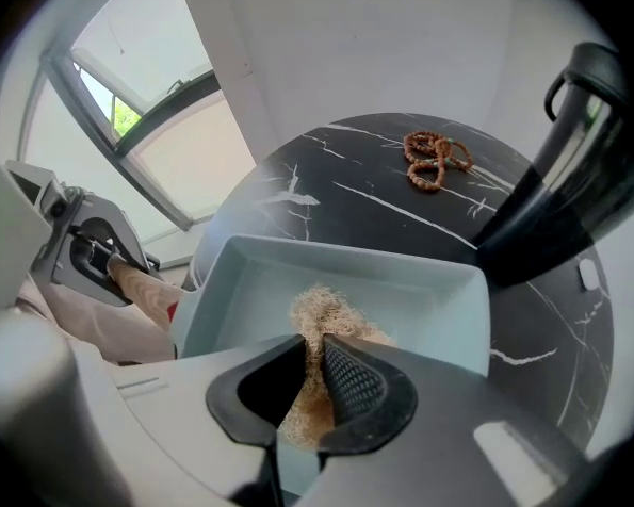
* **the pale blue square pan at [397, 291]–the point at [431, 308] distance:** 30 mm.
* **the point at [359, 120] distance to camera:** 287 mm.
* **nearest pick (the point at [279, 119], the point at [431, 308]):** The point at [431, 308].
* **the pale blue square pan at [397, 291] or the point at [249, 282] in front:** The pale blue square pan at [397, 291].
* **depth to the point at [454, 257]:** 126 mm.
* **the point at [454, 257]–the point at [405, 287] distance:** 64 mm.
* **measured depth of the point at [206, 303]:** 108 mm.
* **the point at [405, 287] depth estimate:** 119 mm.
